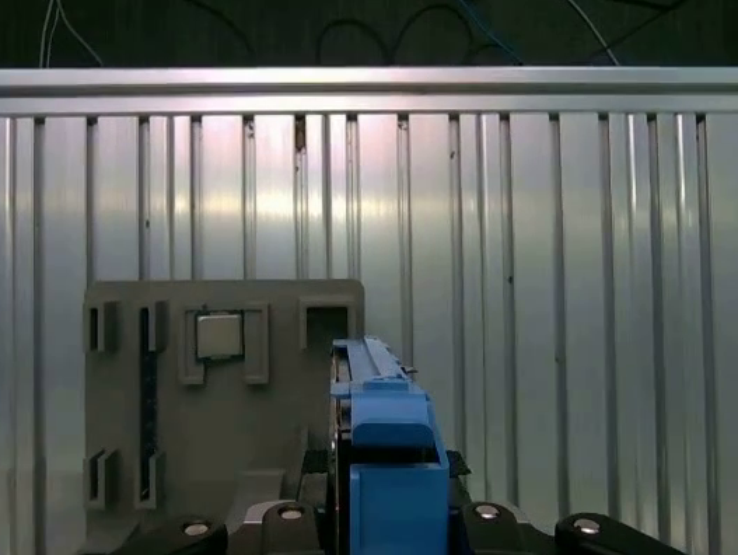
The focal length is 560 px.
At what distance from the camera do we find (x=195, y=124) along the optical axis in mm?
421

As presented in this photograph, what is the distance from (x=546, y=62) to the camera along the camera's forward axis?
1.31m

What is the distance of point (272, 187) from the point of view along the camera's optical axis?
423 mm

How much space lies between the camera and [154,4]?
1.23m

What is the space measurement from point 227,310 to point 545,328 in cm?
24.5

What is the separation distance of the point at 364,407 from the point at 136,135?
366 millimetres

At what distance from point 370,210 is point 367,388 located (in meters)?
0.30

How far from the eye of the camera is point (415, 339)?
1.415 ft

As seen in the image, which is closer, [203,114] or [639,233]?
[203,114]

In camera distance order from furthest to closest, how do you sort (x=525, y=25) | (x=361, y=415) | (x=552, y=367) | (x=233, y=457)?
(x=525, y=25), (x=552, y=367), (x=233, y=457), (x=361, y=415)

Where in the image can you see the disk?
(388,457)

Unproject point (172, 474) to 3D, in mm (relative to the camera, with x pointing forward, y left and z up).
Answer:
(410, 146, -147)

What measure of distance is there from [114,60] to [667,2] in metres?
1.31

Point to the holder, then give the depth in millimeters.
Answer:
(227, 402), 411 millimeters

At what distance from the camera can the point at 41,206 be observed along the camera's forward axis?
412 mm

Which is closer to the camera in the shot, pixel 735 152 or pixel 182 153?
pixel 182 153

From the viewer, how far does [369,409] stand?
0.12 metres

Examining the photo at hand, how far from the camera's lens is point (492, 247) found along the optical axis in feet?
1.44

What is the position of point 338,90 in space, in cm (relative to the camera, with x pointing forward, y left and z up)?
(43.1, 2.4, 14.7)
